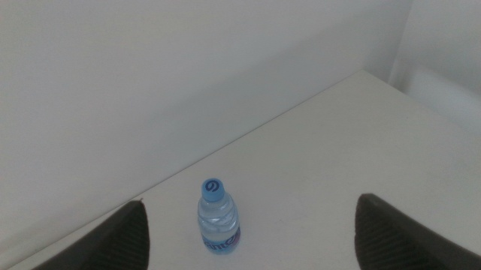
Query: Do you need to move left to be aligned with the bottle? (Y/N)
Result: Y
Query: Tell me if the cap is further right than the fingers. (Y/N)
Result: N
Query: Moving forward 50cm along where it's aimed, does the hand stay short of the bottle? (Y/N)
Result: N
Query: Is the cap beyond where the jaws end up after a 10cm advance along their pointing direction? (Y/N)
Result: Y
